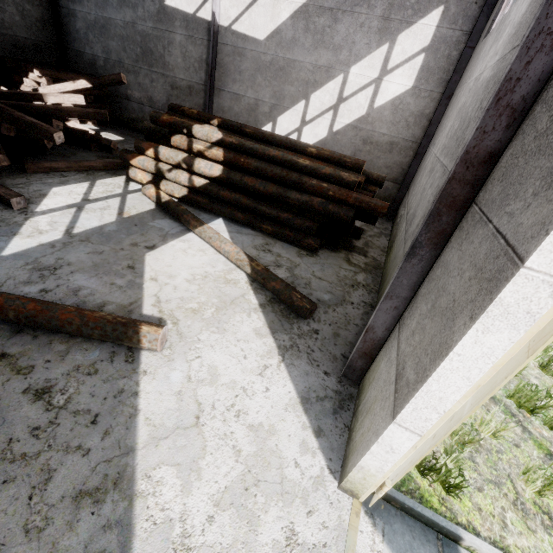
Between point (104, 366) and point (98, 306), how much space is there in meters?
1.06

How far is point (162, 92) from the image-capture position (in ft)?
37.4

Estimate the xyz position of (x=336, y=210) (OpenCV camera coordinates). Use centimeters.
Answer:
(131, -144, 602)

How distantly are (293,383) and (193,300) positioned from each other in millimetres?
1963

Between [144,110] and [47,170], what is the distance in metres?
6.85

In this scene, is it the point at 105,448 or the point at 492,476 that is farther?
the point at 492,476

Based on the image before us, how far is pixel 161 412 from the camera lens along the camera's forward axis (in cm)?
281

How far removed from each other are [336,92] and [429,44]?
8.74ft

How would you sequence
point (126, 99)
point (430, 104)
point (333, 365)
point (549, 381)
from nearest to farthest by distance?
point (333, 365), point (549, 381), point (430, 104), point (126, 99)

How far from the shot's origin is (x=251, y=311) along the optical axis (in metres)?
4.35

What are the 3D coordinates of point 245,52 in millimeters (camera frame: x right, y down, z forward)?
(-1056, -7717, 9516)

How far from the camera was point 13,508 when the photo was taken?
2.04 metres

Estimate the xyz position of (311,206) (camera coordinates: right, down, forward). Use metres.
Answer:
(0.78, -1.57, 6.17)

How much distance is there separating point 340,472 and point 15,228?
20.4ft

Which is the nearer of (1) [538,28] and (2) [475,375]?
(2) [475,375]

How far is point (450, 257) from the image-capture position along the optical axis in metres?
2.22

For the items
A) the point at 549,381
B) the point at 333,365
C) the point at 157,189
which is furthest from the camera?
the point at 157,189

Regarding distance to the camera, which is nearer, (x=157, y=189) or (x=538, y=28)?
(x=538, y=28)

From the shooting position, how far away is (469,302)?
5.16 ft

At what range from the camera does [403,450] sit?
203cm

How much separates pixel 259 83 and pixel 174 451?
1111cm

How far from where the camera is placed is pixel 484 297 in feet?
4.72

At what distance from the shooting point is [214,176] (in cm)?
673
